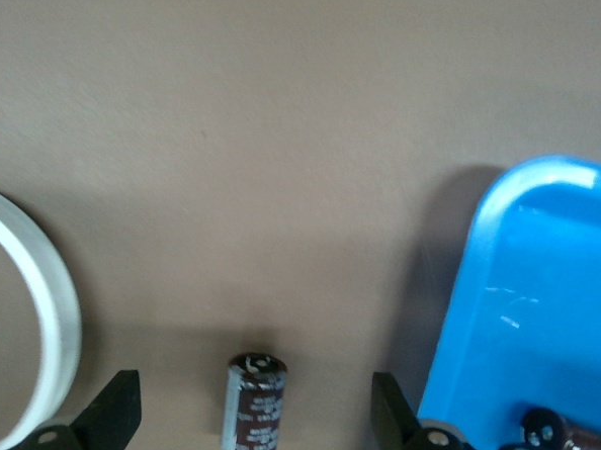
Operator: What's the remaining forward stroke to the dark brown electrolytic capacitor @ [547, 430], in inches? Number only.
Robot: 1.4
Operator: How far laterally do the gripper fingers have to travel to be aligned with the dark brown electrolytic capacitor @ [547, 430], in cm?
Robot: right: 15.1
